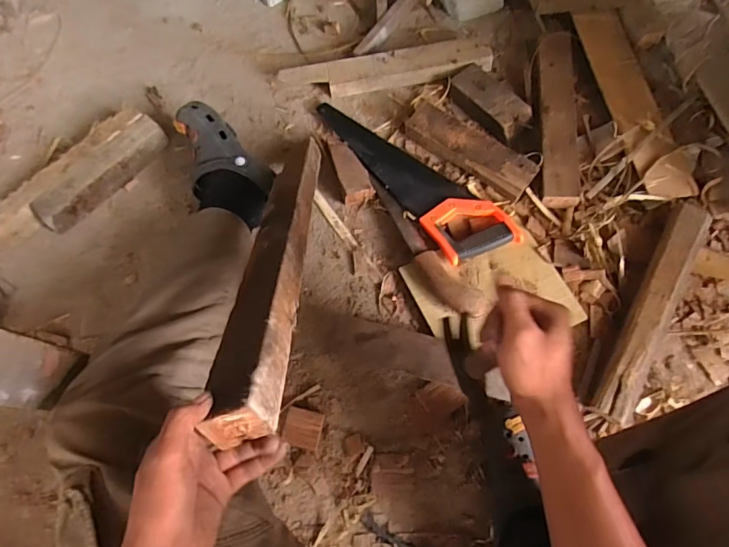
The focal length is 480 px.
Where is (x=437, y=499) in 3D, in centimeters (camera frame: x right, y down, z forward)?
(10.4, 32.1, 67.7)

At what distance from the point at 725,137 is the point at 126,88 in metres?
1.115

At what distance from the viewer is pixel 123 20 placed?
1026mm

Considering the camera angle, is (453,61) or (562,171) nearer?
(562,171)

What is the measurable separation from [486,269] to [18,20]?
3.641 ft

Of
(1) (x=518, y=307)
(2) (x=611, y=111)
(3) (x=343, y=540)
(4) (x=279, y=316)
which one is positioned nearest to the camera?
(1) (x=518, y=307)

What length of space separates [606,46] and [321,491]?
3.112 ft

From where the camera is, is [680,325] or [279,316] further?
[680,325]

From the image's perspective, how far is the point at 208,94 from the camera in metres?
0.942

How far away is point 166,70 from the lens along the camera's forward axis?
3.173 ft

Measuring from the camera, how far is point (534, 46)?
0.929 m

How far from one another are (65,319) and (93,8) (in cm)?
70.7

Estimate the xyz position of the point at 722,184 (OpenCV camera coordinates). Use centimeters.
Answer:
(63.1, -15.7, 83.5)

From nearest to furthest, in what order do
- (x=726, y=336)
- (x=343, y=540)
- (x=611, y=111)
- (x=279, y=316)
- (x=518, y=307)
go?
(x=518, y=307)
(x=279, y=316)
(x=343, y=540)
(x=726, y=336)
(x=611, y=111)

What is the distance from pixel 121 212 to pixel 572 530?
829 mm

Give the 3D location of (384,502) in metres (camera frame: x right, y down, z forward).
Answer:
(0.029, 0.325, 0.678)

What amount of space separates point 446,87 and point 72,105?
0.728 metres

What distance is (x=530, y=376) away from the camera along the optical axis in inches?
14.90

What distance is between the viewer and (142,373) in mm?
477

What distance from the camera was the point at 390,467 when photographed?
0.690m

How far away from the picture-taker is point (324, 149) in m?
0.837

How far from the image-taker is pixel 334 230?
828 millimetres

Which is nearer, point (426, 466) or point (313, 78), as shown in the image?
point (426, 466)
